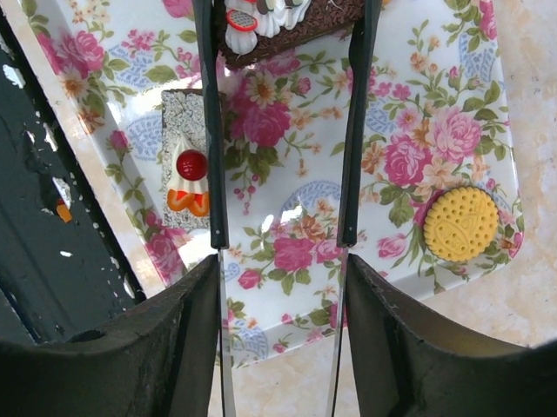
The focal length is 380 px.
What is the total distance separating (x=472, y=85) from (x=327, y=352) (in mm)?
191

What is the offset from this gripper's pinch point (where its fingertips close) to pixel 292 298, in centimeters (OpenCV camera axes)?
(0.6, 3.5, 8.9)

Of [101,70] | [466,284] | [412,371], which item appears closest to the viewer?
[412,371]

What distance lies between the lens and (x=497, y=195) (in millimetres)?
227

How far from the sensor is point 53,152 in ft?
0.657

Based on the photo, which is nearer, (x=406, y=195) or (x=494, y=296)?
(x=406, y=195)

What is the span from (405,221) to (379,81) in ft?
0.282

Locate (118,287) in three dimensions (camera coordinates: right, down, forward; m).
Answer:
(-0.094, 0.047, 0.225)

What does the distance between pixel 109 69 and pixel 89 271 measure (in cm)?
11.3

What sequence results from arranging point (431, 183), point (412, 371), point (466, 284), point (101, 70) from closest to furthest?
point (412, 371) → point (101, 70) → point (431, 183) → point (466, 284)

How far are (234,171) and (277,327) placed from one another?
0.104 m

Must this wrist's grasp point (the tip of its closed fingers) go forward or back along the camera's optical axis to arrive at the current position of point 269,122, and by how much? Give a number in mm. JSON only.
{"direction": "forward", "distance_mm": 55}

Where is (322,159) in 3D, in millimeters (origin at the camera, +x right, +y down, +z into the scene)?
(25, -28, 213)

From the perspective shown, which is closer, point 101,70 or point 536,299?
point 101,70

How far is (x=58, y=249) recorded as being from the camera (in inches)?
8.45

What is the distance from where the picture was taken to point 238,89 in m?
0.198

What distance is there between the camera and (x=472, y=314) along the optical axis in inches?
10.21

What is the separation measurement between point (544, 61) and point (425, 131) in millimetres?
83

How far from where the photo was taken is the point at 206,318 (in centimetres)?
8.6

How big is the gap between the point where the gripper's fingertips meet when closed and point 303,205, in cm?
7.6

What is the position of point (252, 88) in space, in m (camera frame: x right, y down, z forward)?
(-0.013, -0.063, 0.198)

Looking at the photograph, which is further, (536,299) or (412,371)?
(536,299)

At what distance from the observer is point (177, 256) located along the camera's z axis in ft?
0.723

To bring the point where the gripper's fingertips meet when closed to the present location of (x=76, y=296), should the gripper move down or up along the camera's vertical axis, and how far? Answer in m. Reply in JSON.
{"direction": "down", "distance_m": 0.030}

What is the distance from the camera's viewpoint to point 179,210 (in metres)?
0.170

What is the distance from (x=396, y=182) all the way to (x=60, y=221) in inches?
7.55

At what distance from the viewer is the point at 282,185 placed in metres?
0.215
